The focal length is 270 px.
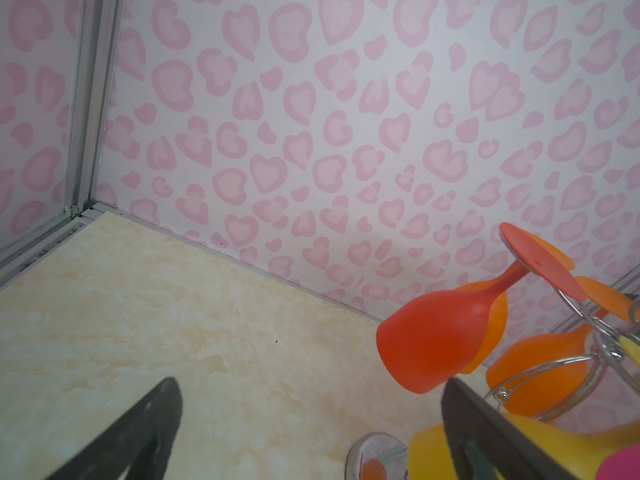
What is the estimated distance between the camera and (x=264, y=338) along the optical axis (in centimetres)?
45.2

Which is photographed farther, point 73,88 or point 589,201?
point 589,201

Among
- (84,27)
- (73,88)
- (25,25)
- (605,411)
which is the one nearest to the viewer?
(25,25)

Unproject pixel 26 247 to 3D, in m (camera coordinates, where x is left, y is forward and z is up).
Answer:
(0.439, 0.380, -0.011)

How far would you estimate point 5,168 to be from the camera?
336mm

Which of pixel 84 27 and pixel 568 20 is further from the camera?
pixel 568 20

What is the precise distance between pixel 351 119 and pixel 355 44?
10.6 centimetres

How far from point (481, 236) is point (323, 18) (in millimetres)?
526

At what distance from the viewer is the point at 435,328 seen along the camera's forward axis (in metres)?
0.276

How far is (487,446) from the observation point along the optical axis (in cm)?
7.2

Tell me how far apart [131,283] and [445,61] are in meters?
0.610

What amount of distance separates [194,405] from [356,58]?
531 millimetres

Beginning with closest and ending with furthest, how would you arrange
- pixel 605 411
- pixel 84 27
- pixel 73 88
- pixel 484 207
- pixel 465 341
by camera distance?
1. pixel 465 341
2. pixel 84 27
3. pixel 73 88
4. pixel 484 207
5. pixel 605 411

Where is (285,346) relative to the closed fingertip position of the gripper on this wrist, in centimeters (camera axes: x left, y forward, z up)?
(5.6, 36.9, -12.2)

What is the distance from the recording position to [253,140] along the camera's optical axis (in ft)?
1.596

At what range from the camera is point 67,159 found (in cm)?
43.6

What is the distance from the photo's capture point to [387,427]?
1.483ft

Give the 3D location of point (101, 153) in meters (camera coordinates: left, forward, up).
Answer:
(0.397, 0.466, 0.146)

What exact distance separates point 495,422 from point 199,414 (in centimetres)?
34.8

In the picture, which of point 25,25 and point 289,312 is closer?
point 25,25

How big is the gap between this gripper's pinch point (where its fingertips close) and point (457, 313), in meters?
0.223

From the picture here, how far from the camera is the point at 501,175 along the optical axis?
1.865 ft

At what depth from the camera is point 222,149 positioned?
487 millimetres

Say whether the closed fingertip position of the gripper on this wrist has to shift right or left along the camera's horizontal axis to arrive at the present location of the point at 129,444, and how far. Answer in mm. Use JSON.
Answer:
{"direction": "left", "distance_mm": 44}

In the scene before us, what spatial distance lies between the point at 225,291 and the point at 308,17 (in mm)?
444

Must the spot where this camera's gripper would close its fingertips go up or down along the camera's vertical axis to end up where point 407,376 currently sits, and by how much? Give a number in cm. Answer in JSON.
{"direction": "down", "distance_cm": 8.9}

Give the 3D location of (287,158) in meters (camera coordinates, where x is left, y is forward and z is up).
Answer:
(0.064, 0.508, 0.144)
